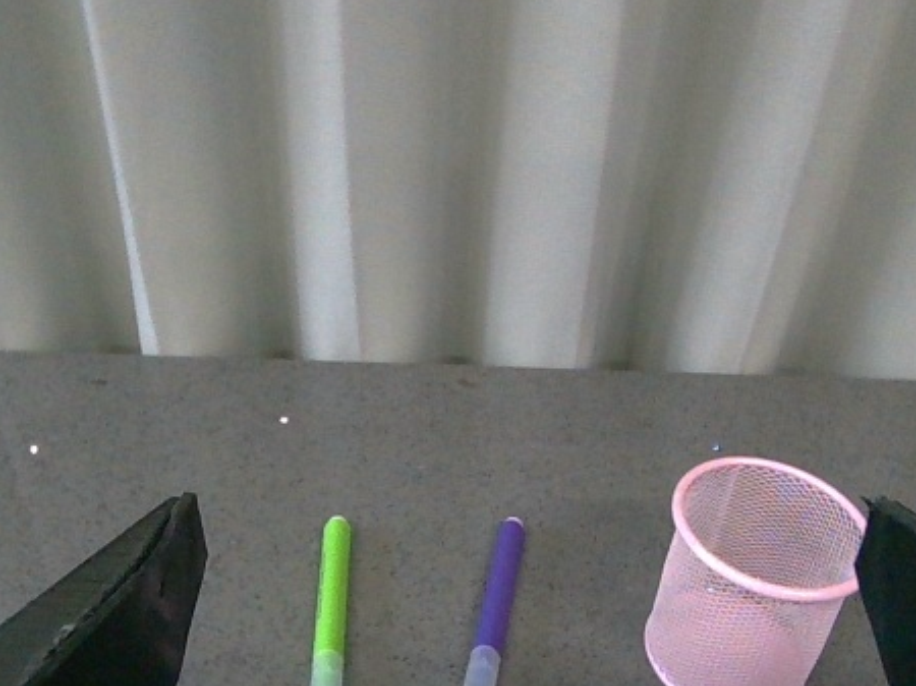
If the gripper moves 510 millimeters in the direction it points, is it still short of the green marker, or not? Answer: no
how far left or right do the fingers have to go to be in line with the green marker
In mm, please. Answer: About 73 millimeters to the left.
find the forward offset of the purple pen from the fingertips along the approach axis
In mm, please. Answer: Around 221 millimeters to go.
Please tell me how far I should go up or down in the gripper's frame to center on the green marker. In mm, please. Answer: The green marker is 257 millimeters down.
In the tool frame, what's the up-or-down component of the offset to the purple pen from the tool axis in mm? Answer: Should be 265 millimeters down.
